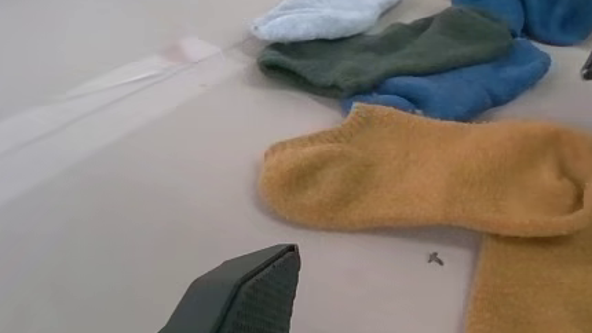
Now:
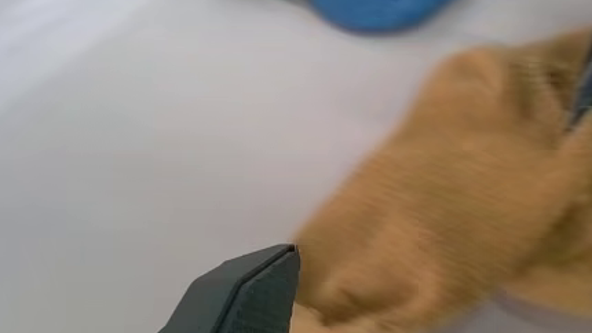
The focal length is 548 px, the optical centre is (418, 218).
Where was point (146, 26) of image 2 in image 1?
[195, 114]
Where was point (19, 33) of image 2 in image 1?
[85, 109]
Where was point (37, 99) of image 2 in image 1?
[89, 168]
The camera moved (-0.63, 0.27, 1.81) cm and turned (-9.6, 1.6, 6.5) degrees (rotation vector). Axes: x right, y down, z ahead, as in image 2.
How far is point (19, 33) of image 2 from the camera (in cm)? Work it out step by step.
Same point in image 1: (85, 109)
Lens distortion: too large to triangulate
Estimated depth ≈ 25.9 cm
